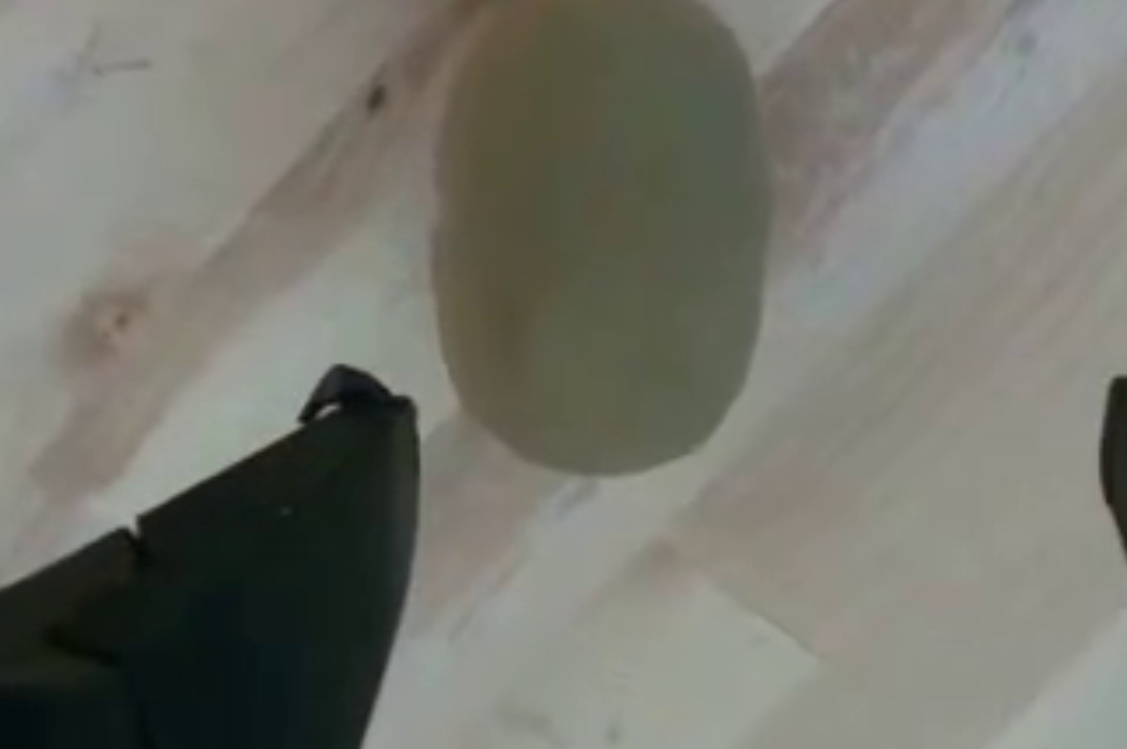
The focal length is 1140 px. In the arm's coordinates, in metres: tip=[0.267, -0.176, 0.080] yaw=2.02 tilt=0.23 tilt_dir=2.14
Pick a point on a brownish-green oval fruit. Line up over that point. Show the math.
Brownish-green oval fruit: pixel (600, 218)
Where the gripper would land: (656, 265)
Gap right in the image ≈ -0.007 m
Gap up in the image ≈ 0.007 m
Image right, in the arm's axes = (cos(yaw), sin(yaw)) = (cos(2.02), sin(2.02)) = (-0.434, 0.901)
Image up, in the arm's axes = (-sin(yaw), cos(yaw)) = (-0.901, -0.434)
Move = gap right × image right + gap up × image up = -0.007 × (-0.434, 0.901) + 0.007 × (-0.901, -0.434) = (-0.003, -0.009) m
Target = tip + move = (0.267, -0.176) + (-0.003, -0.009) = (0.264, -0.185) m
Length of the move = √((-0.003)² + (-0.009)²) = 0.009 m
Lined up before the move (within 0.02 m)? 0.009 < 0.02, so yes
